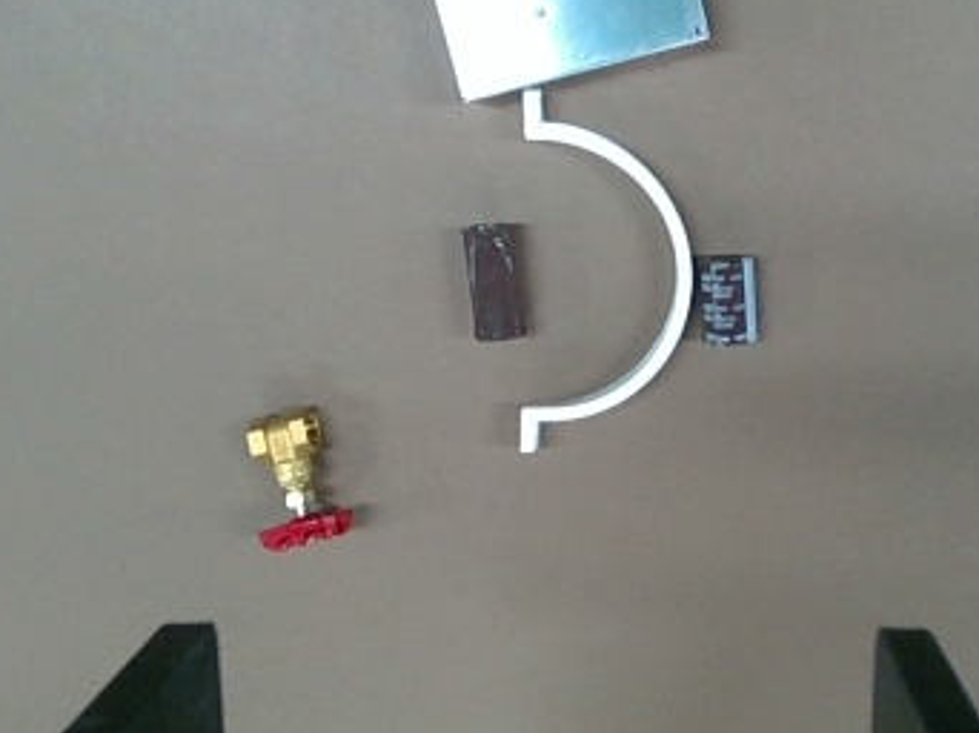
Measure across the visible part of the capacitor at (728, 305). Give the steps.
True size ≈ 4.9 cm
Endpoints: (728, 256), (728, 345)
Size in the image = 345 - 256 = 89 px
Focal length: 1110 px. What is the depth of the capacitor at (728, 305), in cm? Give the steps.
Depth = focal length × true size / size in the image = 1110 × 4.9 / 89 = 61.1 cm
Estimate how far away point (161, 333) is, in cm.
62.9
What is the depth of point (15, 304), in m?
0.627
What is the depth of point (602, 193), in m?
0.614
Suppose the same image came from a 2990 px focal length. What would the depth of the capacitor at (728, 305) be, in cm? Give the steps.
Depth = focal length × true size / size in the image = 2990 × 4.9 / 89 = 164.6 cm
